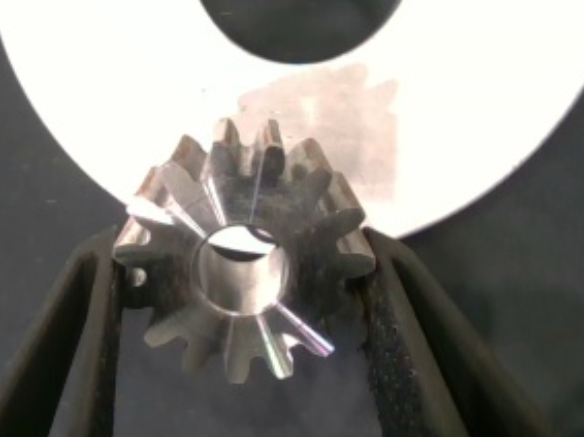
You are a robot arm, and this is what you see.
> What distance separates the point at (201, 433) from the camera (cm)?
17.8
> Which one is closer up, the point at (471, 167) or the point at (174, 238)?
point at (174, 238)
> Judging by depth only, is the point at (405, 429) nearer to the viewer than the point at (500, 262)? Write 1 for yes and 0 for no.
1
